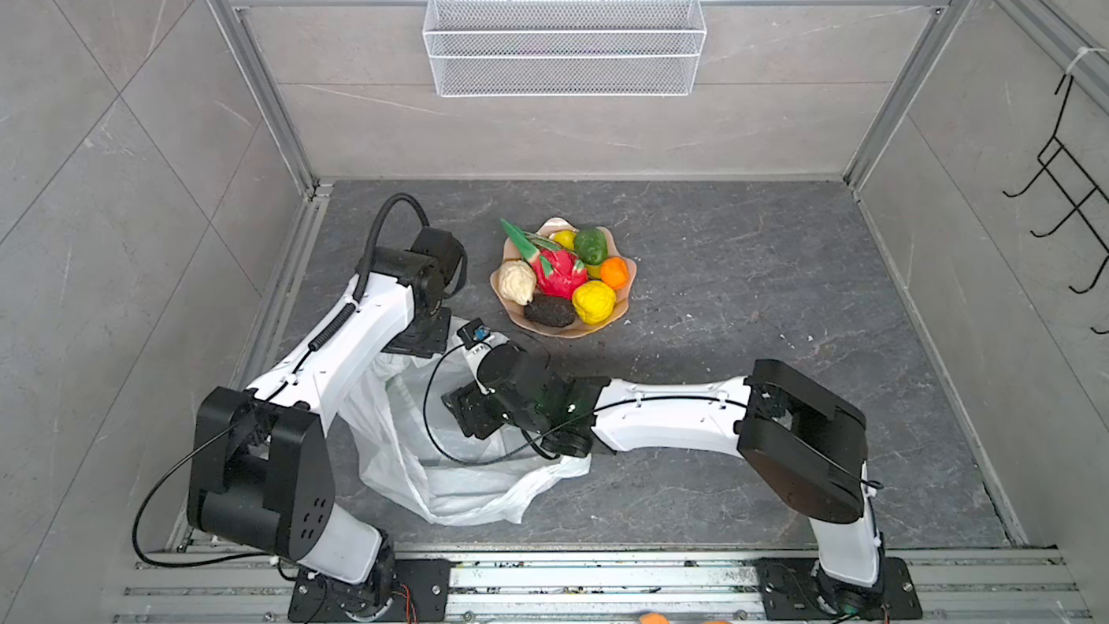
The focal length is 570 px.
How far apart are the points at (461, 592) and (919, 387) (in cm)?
77.2
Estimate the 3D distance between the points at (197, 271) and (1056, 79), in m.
1.242
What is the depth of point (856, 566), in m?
0.608
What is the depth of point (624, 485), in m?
0.837
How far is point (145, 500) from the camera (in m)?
0.393
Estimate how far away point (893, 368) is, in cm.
95.6
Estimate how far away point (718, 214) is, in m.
1.181
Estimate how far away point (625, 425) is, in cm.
59.1
